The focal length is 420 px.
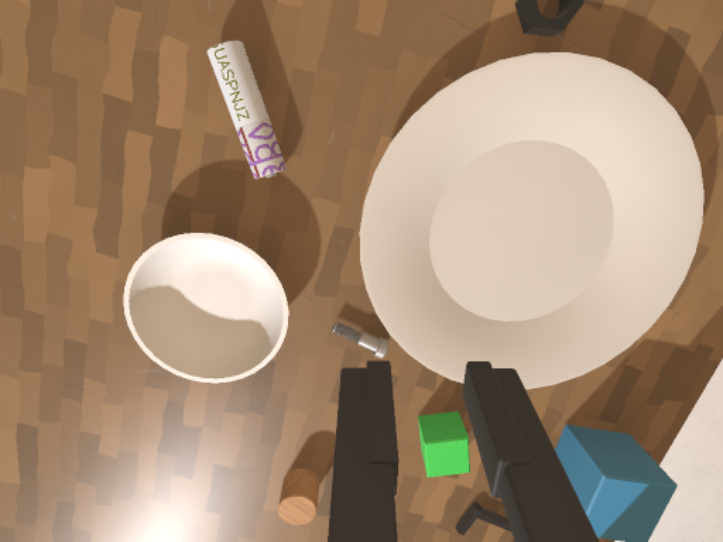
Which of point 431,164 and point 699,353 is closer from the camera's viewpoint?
point 431,164

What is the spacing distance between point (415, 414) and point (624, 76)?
23.3cm

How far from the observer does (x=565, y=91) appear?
0.702ft

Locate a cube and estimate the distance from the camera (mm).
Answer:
(444,443), 262 mm

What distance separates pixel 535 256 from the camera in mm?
251

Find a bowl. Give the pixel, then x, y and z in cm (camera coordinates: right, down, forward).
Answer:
[205, 308], at (-9.6, 2.3, 25.6)

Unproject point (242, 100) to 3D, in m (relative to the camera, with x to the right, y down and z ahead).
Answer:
(-0.060, -0.085, 0.207)

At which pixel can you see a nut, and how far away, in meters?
(541,24), 0.204 meters

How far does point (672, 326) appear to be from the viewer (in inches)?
10.71

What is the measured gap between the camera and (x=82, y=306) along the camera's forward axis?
0.26 metres

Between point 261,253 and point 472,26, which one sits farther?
point 261,253

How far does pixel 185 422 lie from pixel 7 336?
0.403 feet

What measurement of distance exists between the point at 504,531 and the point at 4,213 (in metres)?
0.40

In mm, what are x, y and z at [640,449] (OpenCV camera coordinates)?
(188, 121, 281)

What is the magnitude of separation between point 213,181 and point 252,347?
10.2 cm

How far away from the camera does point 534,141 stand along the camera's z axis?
0.23 meters

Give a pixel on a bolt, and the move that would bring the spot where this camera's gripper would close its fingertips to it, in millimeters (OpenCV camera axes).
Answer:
(362,339), offset (-18, 13, 142)

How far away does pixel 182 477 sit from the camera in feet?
0.98

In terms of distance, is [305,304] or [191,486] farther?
[191,486]

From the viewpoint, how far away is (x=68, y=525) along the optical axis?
311 mm

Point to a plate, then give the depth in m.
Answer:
[531, 219], 0.244 m

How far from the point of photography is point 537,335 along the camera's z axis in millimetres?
263

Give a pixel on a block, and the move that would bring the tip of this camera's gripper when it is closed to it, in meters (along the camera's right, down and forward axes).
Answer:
(614, 482), offset (0.133, 0.096, 0.132)
